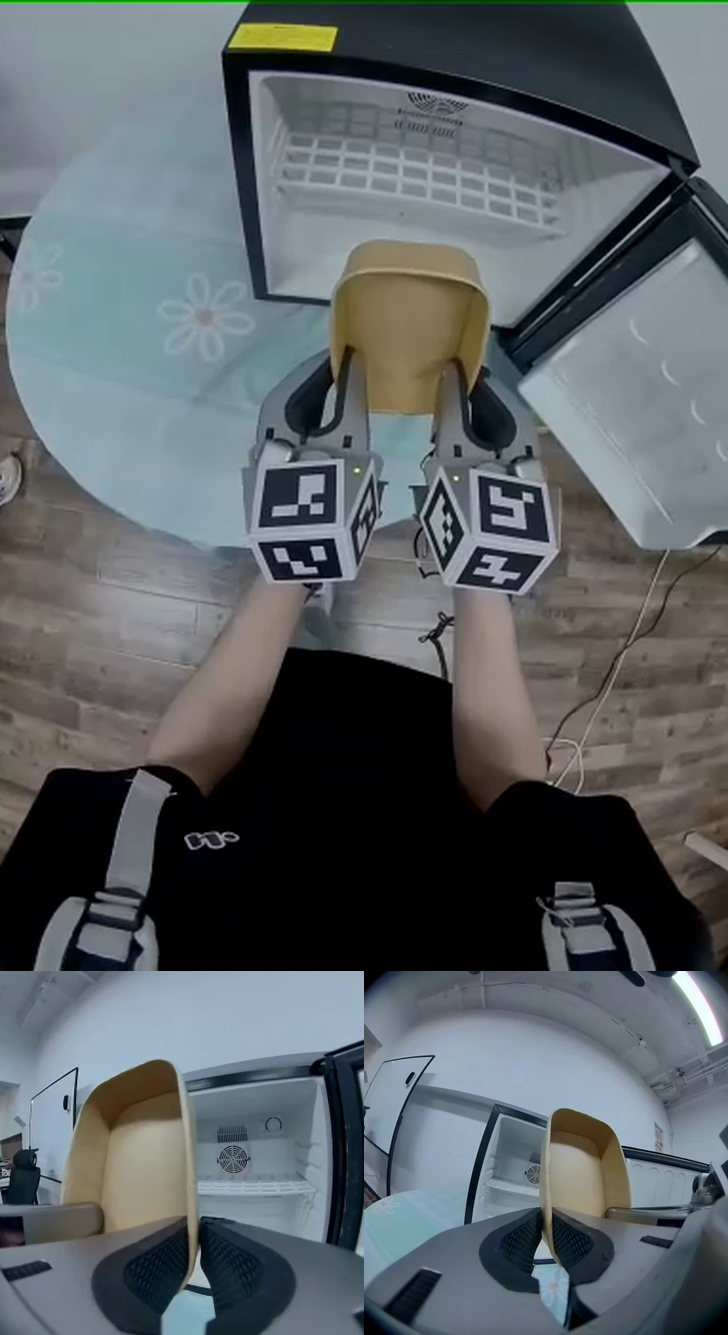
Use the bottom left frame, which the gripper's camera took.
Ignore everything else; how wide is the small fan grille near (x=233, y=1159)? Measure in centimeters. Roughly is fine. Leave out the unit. 8
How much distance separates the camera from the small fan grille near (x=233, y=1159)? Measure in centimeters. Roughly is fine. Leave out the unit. 47
